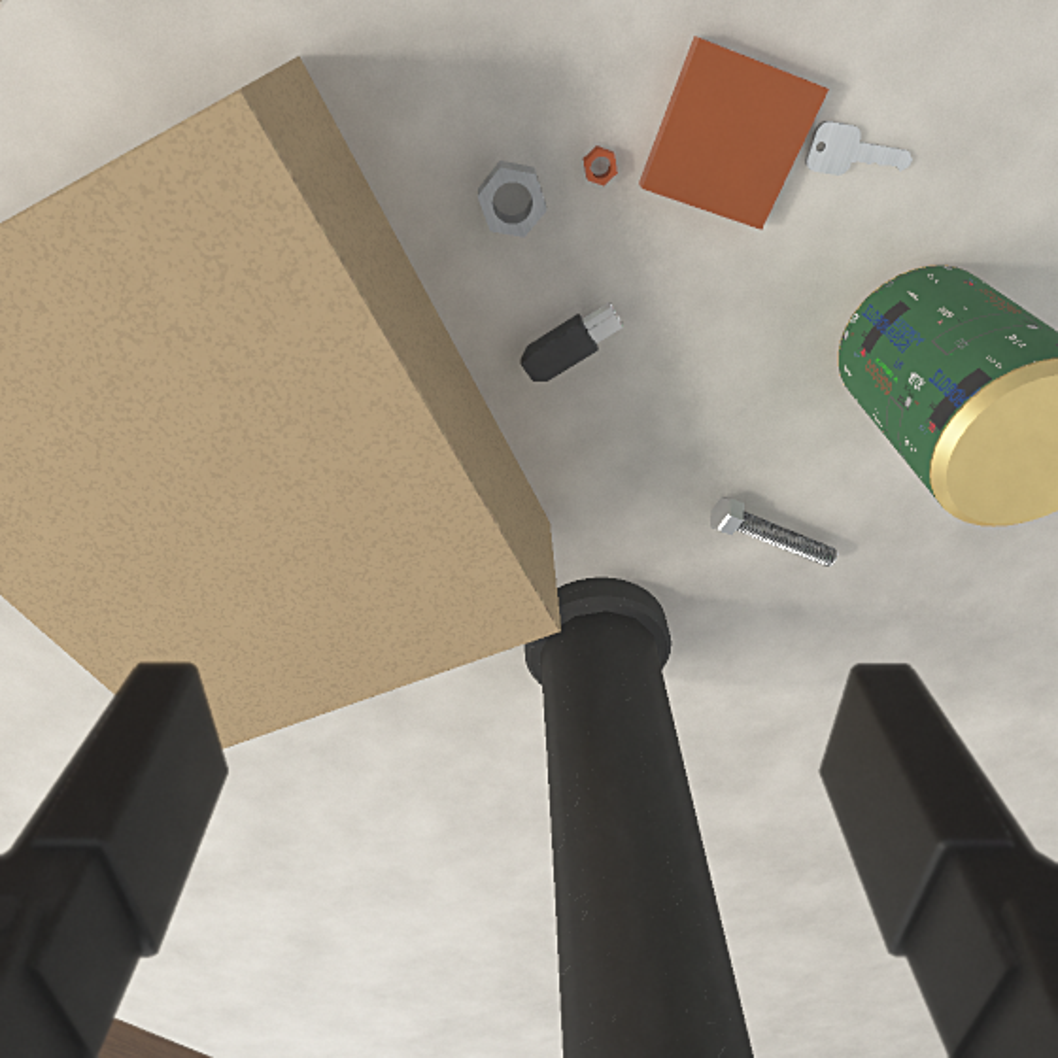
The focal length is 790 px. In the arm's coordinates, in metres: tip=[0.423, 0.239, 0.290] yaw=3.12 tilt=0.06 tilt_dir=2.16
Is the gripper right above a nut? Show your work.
Nut: pixel (520, 220)
Spot straight below the gripper: (503, 233)
Error right in the image ≈ 0.008 m
Error up in the image ≈ 0.009 m
Image right, in the arm's axes = (cos(yaw), sin(yaw)) = (cos(3.12), sin(3.12)) = (-1.000, 0.022)
Image up, in the arm's axes = (-sin(yaw), cos(yaw)) = (-0.022, -1.000)
Move = error right × image right + error up × image up = 0.008 × (-1.000, 0.022) + 0.009 × (-0.022, -1.000) = (-0.008, -0.009) m
Goal = tip + move = (0.423, 0.239) + (-0.008, -0.009) = (0.415, 0.230) m
Distance to move = √((-0.008)² + (-0.009)²) = 0.012 m
Lined up (within 0.02 m)? 0.012 < 0.02, so yes
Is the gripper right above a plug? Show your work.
Plug: pixel (569, 342)
Spot straight below the gripper: (503, 233)
Error right in the image ≈ 0.030 m
Error up in the image ≈ -0.045 m
Image right, in the arm's axes = (cos(yaw), sin(yaw)) = (cos(3.12), sin(3.12)) = (-1.000, 0.022)
Image up, in the arm's axes = (-sin(yaw), cos(yaw)) = (-0.022, -1.000)
Move = error right × image right + error up × image up = 0.030 × (-1.000, 0.022) + (-0.045) × (-0.022, -1.000) = (-0.029, 0.046) m
Goal = tip + move = (0.423, 0.239) + (-0.029, 0.046) = (0.394, 0.285) m
Distance to move = √((-0.029)² + 0.046²) = 0.054 m
Lined up (within 0.02 m)? 0.054 ≥ 0.02, so no
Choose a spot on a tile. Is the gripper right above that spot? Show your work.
Tile: pixel (730, 133)
Spot straight below the gripper: (503, 233)
Error right in the image ≈ 0.092 m
Error up in the image ≈ 0.042 m
Image right, in the arm's axes = (cos(yaw), sin(yaw)) = (cos(3.12), sin(3.12)) = (-1.000, 0.022)
Image up, in the arm's axes = (-sin(yaw), cos(yaw)) = (-0.022, -1.000)
Move = error right × image right + error up × image up = 0.092 × (-1.000, 0.022) + 0.042 × (-0.022, -1.000) = (-0.093, -0.040) m
Goal = tip + move = (0.423, 0.239) + (-0.093, -0.040) = (0.330, 0.199) m
Distance to move = √((-0.093)² + (-0.040)²) = 0.101 m
Lined up (within 0.02 m)? 0.101 ≥ 0.02, so no
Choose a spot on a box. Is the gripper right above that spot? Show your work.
Box: pixel (252, 429)
Spot straight below the gripper: (503, 233)
Error right in the image ≈ -0.098 m
Error up in the image ≈ -0.047 m
Image right, in the arm's axes = (cos(yaw), sin(yaw)) = (cos(3.12), sin(3.12)) = (-1.000, 0.022)
Image up, in the arm's axes = (-sin(yaw), cos(yaw)) = (-0.022, -1.000)
Move = error right × image right + error up × image up = -0.098 × (-1.000, 0.022) + (-0.047) × (-0.022, -1.000) = (0.099, 0.045) m
Goal = tip + move = (0.423, 0.239) + (0.099, 0.045) = (0.522, 0.284) m
Distance to move = √(0.099² + 0.045²) = 0.109 m
Lined up (within 0.02 m)? 0.109 ≥ 0.02, so no
